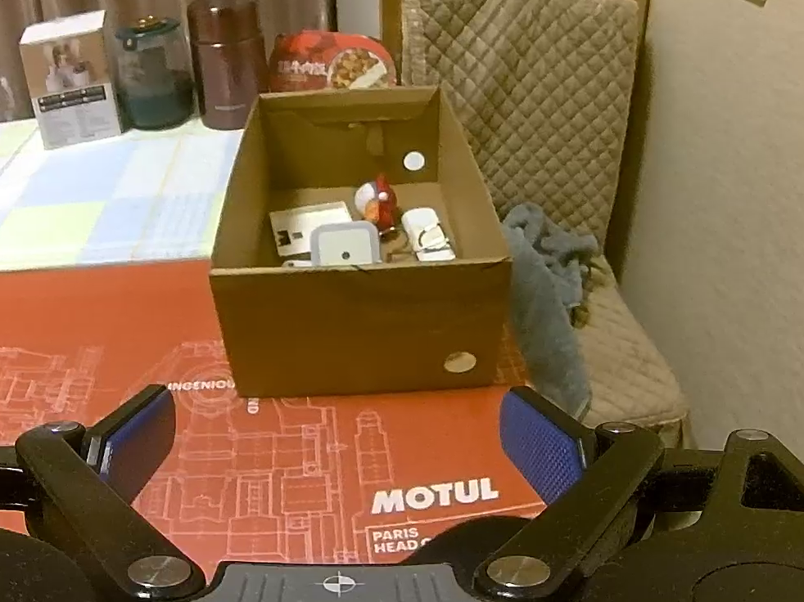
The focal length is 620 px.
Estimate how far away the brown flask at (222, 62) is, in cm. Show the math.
Real size ≈ 10.7 cm
Opposite edges: (194, 67), (265, 56)
Size in pixels = sqrt((265 - 194)^2 + (67 - 56)^2) = 72 px
Depth = focal length * real size / size in pixels = 620 * 10.7 / 72 = 92.1 cm
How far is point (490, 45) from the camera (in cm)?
92.8
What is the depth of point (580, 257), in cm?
99.9
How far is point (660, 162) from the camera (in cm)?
101.6
